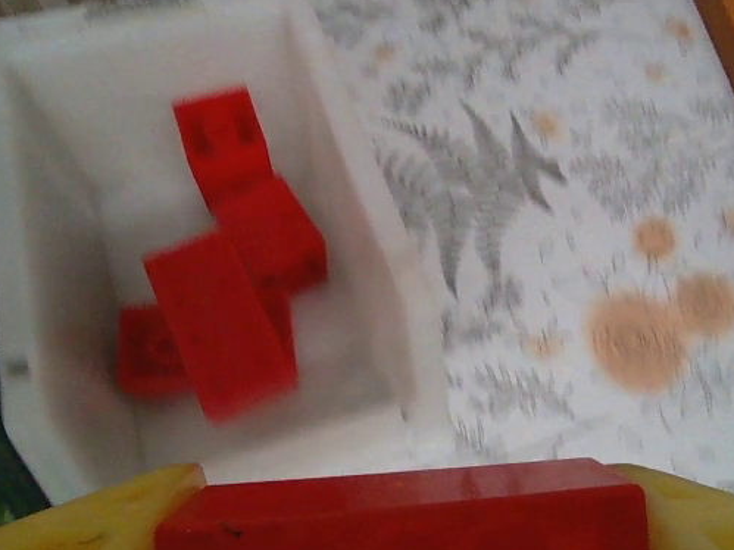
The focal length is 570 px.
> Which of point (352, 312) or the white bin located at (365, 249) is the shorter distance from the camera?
The white bin located at (365, 249) is the nearer one.
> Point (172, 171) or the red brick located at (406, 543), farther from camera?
Point (172, 171) lies farther out.
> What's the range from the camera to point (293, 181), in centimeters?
Approximately 27.3 centimeters.
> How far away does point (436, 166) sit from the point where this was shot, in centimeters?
The camera is 28.5 centimeters from point (436, 166).
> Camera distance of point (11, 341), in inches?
About 6.3 inches.
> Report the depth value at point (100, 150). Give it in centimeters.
25.1 centimeters.
